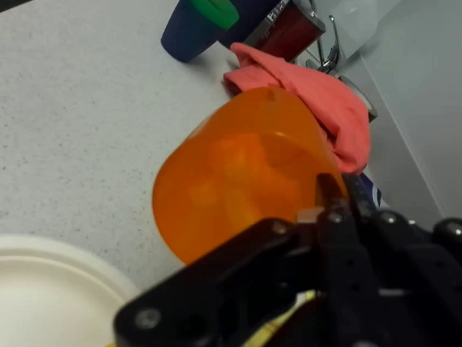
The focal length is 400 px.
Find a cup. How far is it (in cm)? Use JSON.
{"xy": [204, 16], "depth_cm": 52.4}
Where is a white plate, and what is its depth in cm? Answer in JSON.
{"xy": [9, 290], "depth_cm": 21.6}
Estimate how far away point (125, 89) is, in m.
0.422
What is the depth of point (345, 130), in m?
0.622
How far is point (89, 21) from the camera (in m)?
0.461
